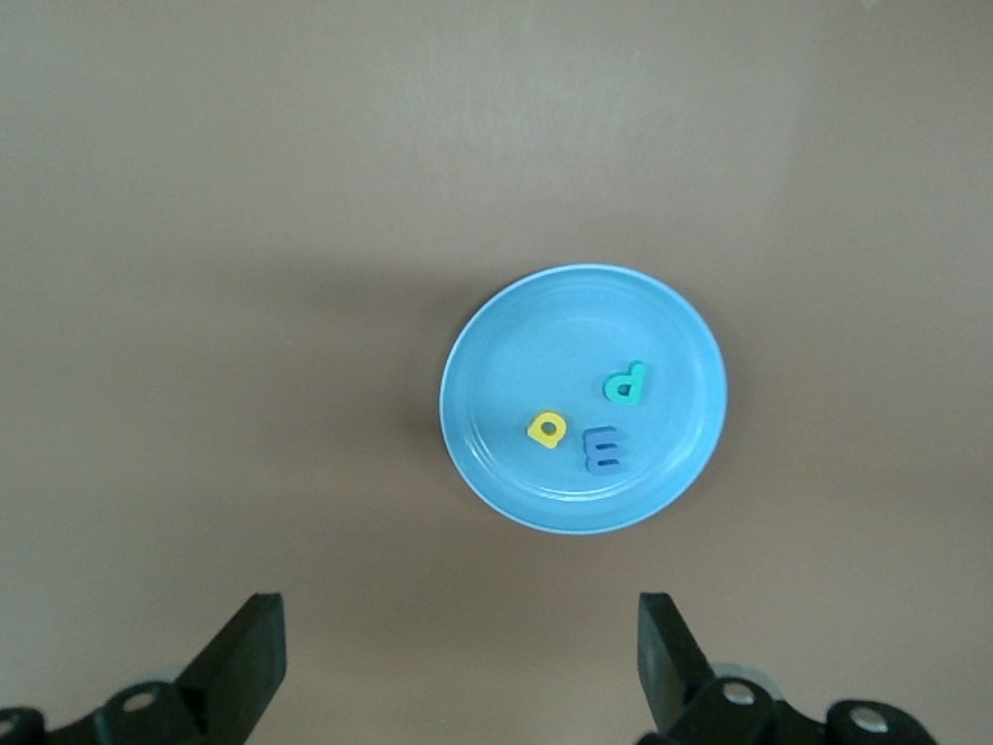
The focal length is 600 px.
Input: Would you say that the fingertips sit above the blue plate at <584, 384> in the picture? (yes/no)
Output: no
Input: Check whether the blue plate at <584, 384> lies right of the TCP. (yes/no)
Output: yes
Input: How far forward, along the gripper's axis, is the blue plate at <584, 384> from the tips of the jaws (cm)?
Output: 27.0 cm
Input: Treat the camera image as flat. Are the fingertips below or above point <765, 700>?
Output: above
